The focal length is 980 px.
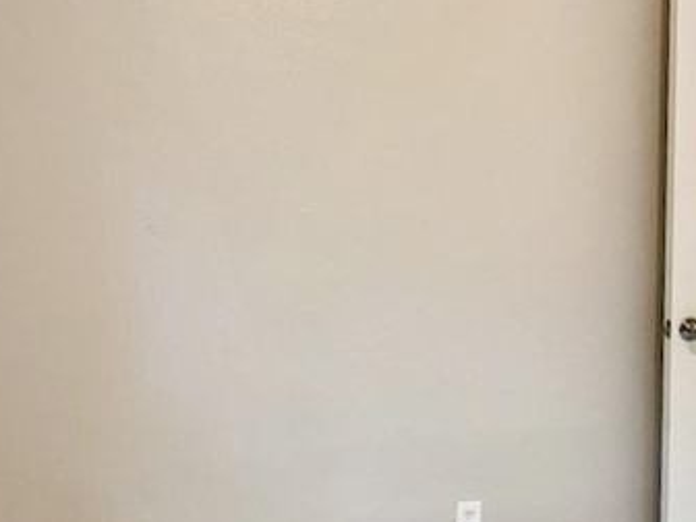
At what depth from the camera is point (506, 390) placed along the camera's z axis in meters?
2.88

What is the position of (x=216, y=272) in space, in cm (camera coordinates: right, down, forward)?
(-35, 3, 260)

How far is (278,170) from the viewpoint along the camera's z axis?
263 centimetres

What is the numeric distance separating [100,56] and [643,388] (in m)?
1.85

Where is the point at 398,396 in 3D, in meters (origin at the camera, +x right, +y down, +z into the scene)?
(0.14, 0.39, 2.78)

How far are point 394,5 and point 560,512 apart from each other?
5.12 feet

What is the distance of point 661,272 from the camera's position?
9.84 ft

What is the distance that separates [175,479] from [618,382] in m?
1.36

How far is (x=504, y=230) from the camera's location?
9.32 feet

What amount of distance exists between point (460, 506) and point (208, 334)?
92cm

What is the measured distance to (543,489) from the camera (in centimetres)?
295

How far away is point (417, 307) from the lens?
2.78 m

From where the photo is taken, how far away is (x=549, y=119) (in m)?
2.86

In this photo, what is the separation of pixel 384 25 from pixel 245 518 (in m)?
1.40

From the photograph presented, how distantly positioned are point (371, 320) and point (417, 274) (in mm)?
182

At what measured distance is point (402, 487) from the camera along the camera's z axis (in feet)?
9.22

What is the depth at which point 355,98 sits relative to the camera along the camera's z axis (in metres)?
2.68

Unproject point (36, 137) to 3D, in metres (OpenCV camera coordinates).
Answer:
(-0.78, -0.31, 2.43)
